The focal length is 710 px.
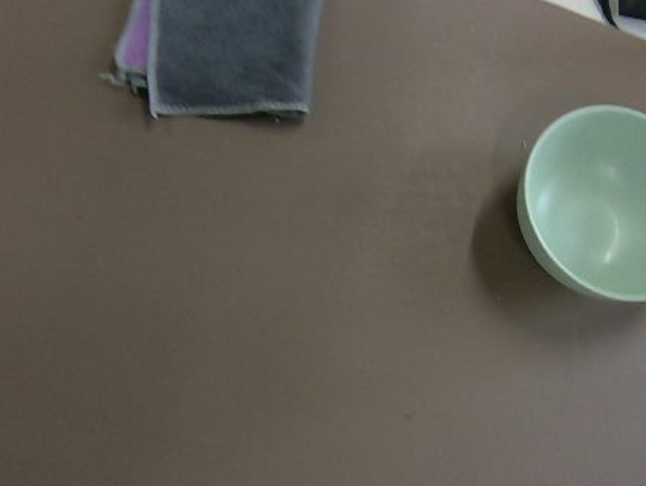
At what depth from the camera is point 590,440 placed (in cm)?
45.4

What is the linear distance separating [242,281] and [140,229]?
72 mm

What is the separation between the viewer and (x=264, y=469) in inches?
16.77

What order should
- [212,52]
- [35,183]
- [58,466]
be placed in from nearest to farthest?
[58,466], [35,183], [212,52]

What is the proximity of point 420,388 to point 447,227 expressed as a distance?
0.366ft

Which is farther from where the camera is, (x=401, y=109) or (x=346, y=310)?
(x=401, y=109)

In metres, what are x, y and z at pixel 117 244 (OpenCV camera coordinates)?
(-0.127, 0.001, 0.453)

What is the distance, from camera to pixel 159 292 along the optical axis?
0.448 metres

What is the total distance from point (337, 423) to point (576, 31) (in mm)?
351

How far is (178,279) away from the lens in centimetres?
45.1

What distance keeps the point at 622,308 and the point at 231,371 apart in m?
0.271

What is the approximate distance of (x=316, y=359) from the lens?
1.469 ft

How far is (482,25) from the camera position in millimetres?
532

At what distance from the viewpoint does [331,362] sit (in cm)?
44.8

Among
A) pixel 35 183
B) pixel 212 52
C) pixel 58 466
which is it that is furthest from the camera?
pixel 212 52

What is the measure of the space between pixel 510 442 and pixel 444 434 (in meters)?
0.044

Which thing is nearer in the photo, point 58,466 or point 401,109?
point 58,466

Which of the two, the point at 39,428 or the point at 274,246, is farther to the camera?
the point at 274,246

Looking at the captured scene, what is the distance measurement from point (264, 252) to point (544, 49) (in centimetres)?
26.8

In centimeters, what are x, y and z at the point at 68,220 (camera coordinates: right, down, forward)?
(-15.7, -1.4, 45.3)

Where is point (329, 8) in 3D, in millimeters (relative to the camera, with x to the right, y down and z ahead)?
(5, -171, 517)

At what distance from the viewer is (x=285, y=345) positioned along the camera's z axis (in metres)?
0.448

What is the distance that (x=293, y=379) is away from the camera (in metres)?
0.443
